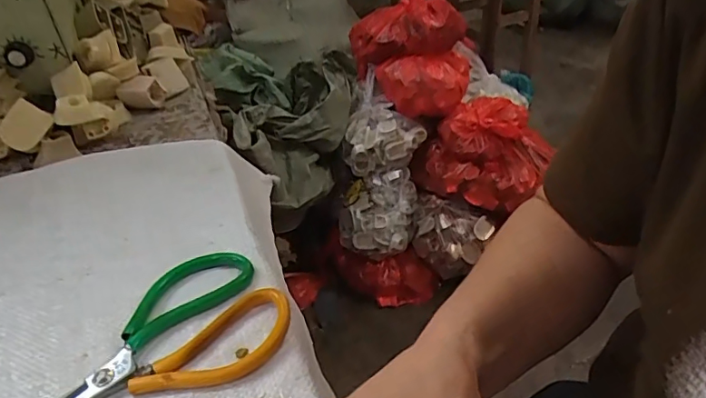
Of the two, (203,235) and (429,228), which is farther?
(429,228)

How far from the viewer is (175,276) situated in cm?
38.5

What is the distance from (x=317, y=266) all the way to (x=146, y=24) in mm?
718

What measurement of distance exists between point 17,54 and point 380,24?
87.4cm

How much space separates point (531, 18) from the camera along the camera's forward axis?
2123 millimetres

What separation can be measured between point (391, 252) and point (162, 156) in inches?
31.77

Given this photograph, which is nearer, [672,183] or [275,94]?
[672,183]

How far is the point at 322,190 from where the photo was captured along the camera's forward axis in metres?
1.25

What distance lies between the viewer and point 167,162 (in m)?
0.51

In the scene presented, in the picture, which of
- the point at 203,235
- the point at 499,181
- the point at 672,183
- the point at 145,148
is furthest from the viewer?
the point at 499,181

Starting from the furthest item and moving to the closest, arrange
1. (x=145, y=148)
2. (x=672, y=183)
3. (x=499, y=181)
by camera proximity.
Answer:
(x=499, y=181)
(x=145, y=148)
(x=672, y=183)

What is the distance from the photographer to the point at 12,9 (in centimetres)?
52.1

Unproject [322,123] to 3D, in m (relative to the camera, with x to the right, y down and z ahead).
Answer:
(-0.070, -0.174, 1.188)

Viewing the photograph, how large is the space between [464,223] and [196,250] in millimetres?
879

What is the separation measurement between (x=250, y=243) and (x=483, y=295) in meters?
0.21

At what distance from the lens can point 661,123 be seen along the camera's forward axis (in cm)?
24.5

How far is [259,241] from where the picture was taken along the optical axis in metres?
0.43

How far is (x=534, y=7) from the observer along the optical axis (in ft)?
6.93

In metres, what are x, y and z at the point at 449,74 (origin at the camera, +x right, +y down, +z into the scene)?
(0.228, -0.292, 1.217)

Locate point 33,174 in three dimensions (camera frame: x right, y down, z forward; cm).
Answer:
(-30.5, -2.4, 49.3)

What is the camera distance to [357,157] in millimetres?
1229

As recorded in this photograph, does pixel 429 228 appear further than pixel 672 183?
Yes

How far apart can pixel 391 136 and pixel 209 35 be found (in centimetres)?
144.2
